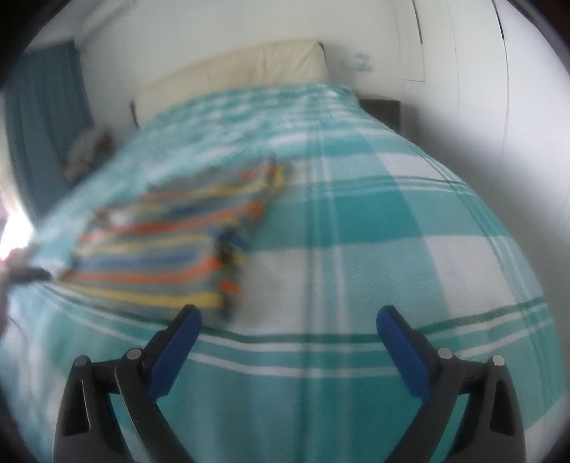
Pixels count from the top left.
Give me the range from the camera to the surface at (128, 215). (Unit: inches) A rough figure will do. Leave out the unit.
12
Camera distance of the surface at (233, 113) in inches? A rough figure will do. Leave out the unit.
43
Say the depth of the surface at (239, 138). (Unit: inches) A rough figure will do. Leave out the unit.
21
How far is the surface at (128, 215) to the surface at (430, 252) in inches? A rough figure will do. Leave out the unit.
16
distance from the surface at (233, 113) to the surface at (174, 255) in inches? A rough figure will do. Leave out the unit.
47
